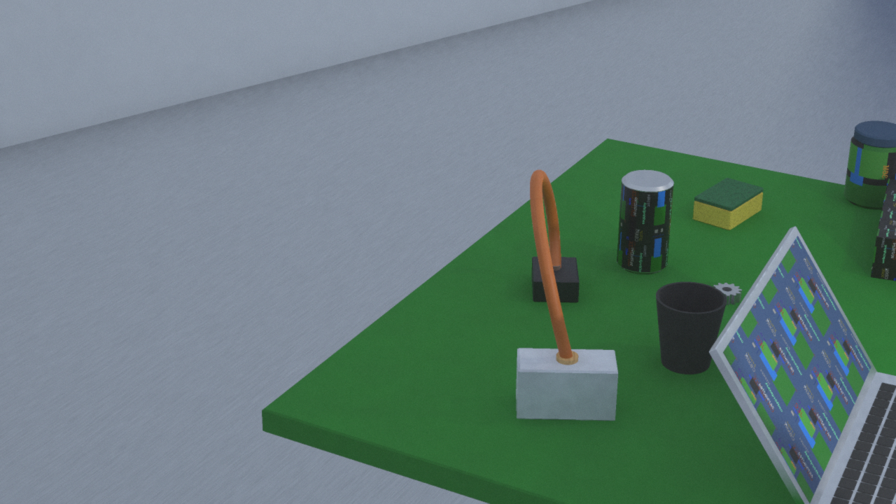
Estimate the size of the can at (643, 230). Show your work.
Actual size ≈ 13.4 cm
Opposite edges: (640, 274), (648, 170)
Apparent size = √((648 - 640)² + (274 - 170)²) = 104 px
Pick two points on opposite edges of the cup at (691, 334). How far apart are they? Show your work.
Actual size ≈ 10.7 cm
Opposite edges: (691, 282), (691, 374)
Apparent size = 374 - 282 = 92 px
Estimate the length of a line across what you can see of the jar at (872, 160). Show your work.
Actual size ≈ 12.4 cm
Opposite edges: (866, 208), (878, 121)
Apparent size = √((878 - 866)² + (208 - 121)²) = 88 px
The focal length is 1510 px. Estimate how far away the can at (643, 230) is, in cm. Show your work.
Distance = focal length × actual size / apparent size = 1510 × 13.4 / 104 = 194.6 cm
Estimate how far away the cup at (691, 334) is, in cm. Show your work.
Distance = focal length × actual size / apparent size = 1510 × 10.7 / 92 = 175.6 cm
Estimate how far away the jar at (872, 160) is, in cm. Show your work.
Distance = focal length × actual size / apparent size = 1510 × 12.4 / 88 = 212.8 cm
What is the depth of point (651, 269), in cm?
194.5
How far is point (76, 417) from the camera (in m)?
3.145
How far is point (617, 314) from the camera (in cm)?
185.1
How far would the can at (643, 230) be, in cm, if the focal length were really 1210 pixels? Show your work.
Distance = focal length × actual size / apparent size = 1210 × 13.4 / 104 = 155.9 cm
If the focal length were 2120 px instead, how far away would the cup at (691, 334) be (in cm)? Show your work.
Distance = focal length × actual size / apparent size = 2120 × 10.7 / 92 = 246.6 cm
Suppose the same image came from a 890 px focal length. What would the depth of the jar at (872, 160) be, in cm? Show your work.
Distance = focal length × actual size / apparent size = 890 × 12.4 / 88 = 125.4 cm
